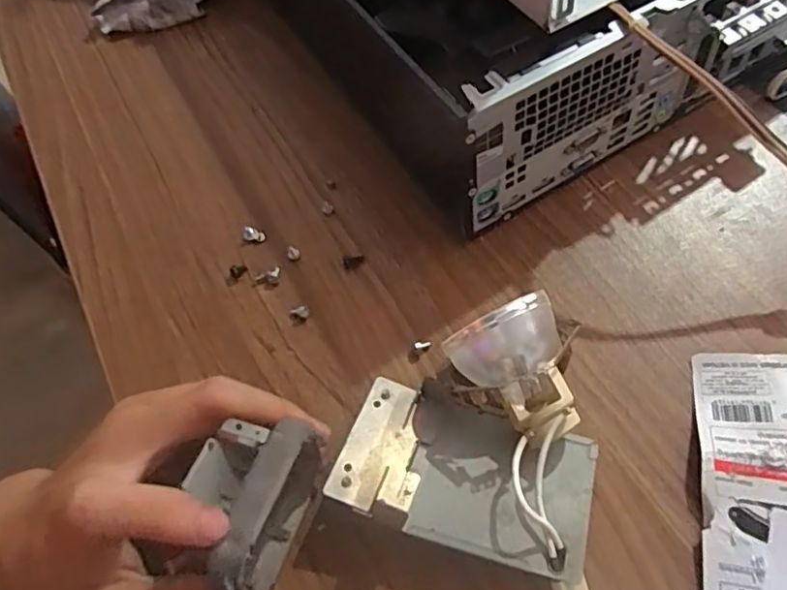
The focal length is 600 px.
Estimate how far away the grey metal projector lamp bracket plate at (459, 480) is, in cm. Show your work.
Edge pixels: (346, 435), (590, 520)
True size ≈ 11.4 cm
Size in the image = √((590 - 346)² + (520 - 435)²) = 258 px
Distance = focal length × true size / size in the image = 600 × 11.4 / 258 = 26.5 cm
